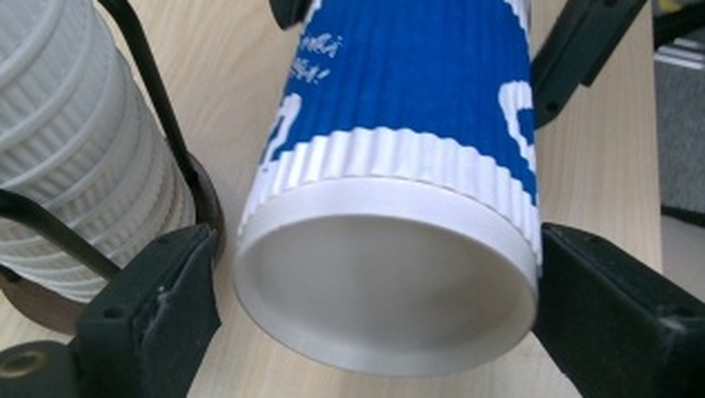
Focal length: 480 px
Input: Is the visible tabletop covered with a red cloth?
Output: No, it is bare.
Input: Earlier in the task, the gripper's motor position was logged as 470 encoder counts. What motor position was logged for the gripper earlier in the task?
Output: 470 encoder counts
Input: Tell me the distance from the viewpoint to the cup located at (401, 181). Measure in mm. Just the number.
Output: 69
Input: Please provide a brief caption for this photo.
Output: Gripper holding a paper cup
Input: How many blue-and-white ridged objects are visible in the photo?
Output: One
